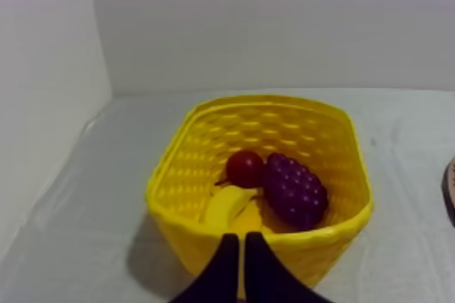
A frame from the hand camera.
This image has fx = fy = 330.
the small red fruit width = 4.3 centimeters
measured depth of the small red fruit = 39.4 centimeters
the banana observed depth = 36.5 centimeters
